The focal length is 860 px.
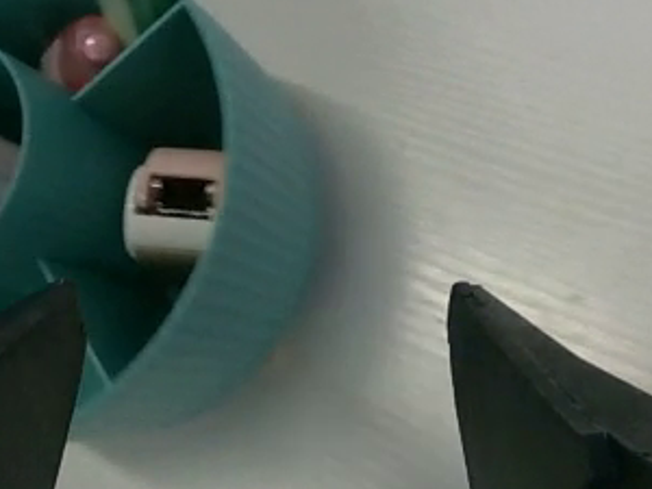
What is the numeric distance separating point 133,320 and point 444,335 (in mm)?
100

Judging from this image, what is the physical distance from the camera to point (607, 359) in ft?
0.86

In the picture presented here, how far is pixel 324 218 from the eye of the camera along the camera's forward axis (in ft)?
0.99

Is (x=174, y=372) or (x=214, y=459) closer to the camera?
(x=174, y=372)

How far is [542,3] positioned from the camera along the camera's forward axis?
0.29m

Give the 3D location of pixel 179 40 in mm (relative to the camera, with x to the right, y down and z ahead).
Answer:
(-41, -57, 232)

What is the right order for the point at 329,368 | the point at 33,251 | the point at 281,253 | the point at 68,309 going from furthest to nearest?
the point at 329,368
the point at 281,253
the point at 33,251
the point at 68,309

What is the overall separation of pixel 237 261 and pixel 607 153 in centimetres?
12.8

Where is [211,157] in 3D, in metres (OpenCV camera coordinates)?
(-0.030, -0.023, 0.224)

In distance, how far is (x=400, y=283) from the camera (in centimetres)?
28.7

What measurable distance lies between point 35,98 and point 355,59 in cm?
13.4

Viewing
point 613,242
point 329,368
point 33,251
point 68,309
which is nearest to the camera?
point 68,309

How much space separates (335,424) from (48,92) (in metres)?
0.14

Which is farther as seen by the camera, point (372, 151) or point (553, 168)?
point (372, 151)

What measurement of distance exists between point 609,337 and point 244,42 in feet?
0.56

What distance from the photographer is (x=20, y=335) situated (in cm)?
11.7

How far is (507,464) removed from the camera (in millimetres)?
110

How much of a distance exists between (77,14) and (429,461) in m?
0.19

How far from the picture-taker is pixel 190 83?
0.815 ft

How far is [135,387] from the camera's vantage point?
216 millimetres

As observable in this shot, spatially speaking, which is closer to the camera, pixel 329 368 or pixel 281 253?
pixel 281 253

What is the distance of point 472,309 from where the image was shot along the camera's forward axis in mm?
133

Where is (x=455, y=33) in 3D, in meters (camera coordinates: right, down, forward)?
(0.045, -0.074, 0.298)
